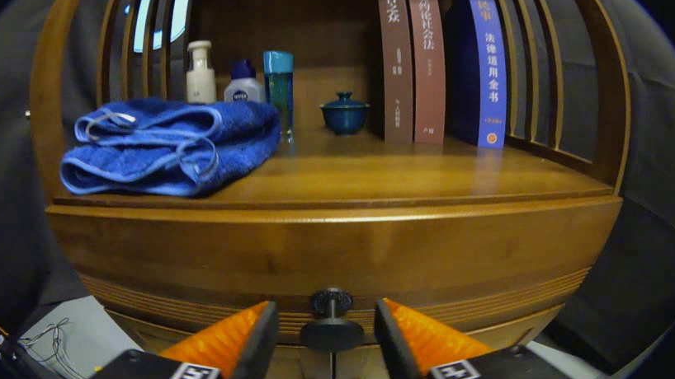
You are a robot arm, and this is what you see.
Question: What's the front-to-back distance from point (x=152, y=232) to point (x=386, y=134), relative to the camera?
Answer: 19.8 cm.

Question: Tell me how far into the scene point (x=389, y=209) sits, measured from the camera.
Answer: 14.3 cm.

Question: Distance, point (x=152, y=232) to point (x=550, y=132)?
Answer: 40.3 cm.

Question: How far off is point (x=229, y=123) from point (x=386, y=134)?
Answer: 20.5 cm.

